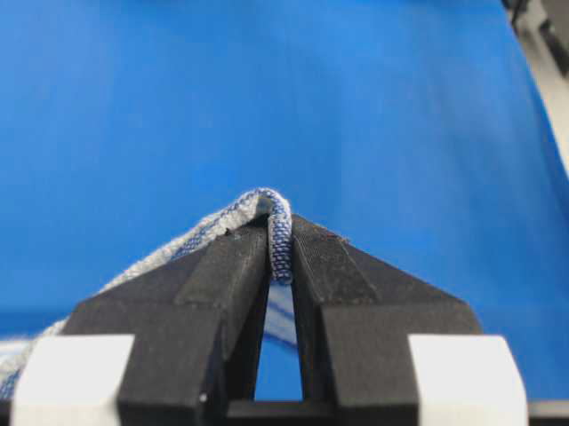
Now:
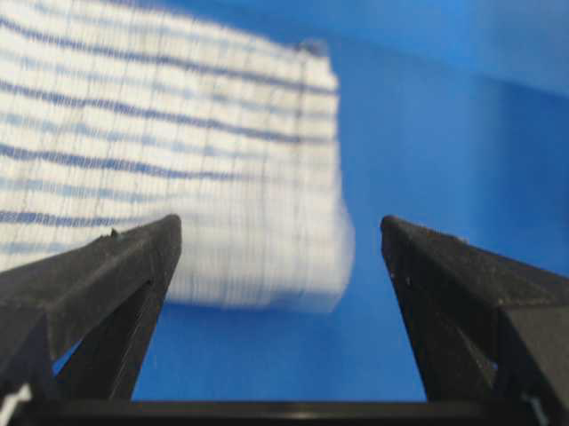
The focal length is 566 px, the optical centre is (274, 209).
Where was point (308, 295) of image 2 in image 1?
out of view
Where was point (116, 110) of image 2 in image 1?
out of view
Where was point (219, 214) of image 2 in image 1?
out of view
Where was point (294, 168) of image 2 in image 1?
out of view
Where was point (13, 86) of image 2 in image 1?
out of view
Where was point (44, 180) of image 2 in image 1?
out of view
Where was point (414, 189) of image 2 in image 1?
out of view
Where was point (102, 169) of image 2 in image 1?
out of view
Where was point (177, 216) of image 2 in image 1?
moved
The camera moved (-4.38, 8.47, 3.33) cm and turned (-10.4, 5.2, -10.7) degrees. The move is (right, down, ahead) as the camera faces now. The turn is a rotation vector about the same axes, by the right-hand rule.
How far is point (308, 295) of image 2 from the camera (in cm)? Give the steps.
Match in image 1: out of view, so can't triangulate
Estimated depth ~ 23.8 cm
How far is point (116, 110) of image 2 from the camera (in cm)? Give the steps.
Match in image 1: out of view, so can't triangulate
Estimated depth ~ 23.9 cm
